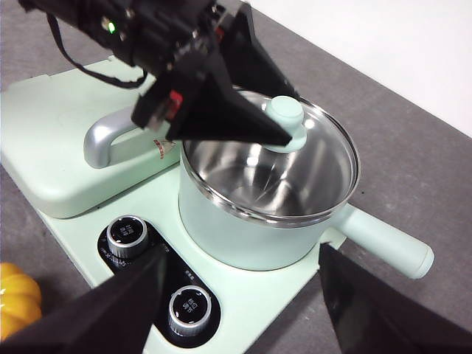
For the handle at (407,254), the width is 1.1in.
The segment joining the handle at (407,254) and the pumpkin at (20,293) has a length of 12.4in.
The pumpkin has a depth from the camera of 10.5in.
